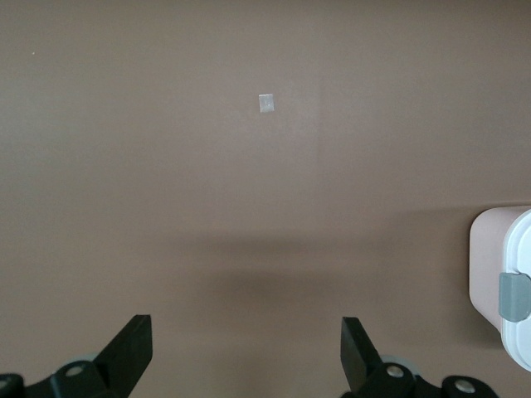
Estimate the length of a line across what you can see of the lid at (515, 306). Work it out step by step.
Actual span ≈ 19.2 cm
Edges: (515, 221), (515, 359)
Apparent span = 359 − 221 = 138 px
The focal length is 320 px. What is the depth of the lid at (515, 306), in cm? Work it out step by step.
Distance = focal length × actual span / apparent span = 320 × 19.2 / 138 = 44.5 cm
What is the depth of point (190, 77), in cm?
55.5
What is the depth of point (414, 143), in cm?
55.2
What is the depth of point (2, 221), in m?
0.606
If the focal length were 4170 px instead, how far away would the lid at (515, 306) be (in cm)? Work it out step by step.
Distance = focal length × actual span / apparent span = 4170 × 19.2 / 138 = 580.2 cm
